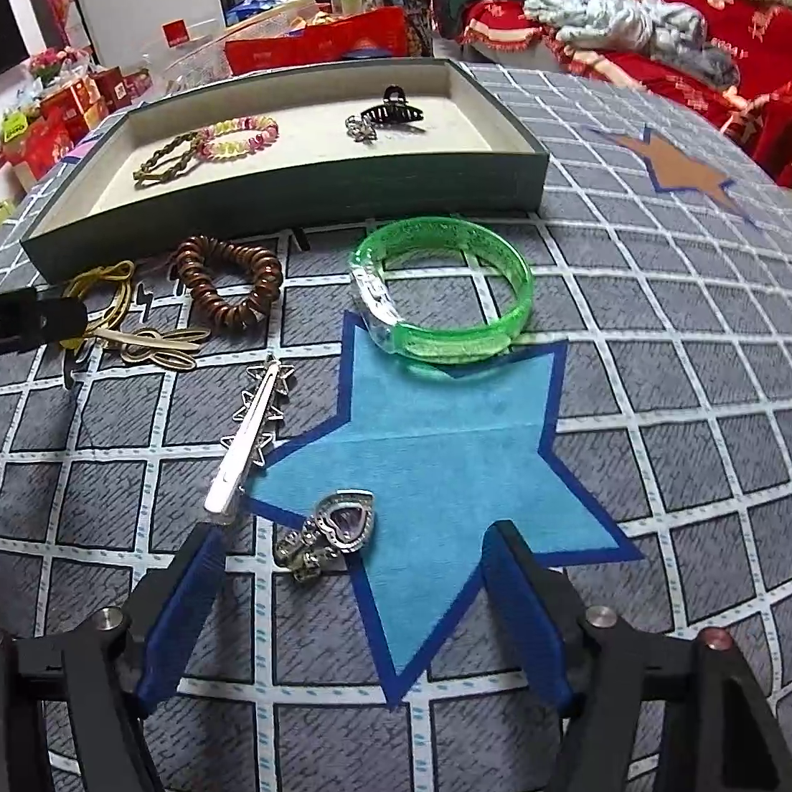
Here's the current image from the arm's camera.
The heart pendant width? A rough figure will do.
17 mm
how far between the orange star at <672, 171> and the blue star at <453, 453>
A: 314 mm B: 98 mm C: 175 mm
A
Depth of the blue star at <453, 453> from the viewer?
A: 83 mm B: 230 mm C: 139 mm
C
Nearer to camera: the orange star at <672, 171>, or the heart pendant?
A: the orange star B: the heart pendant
B
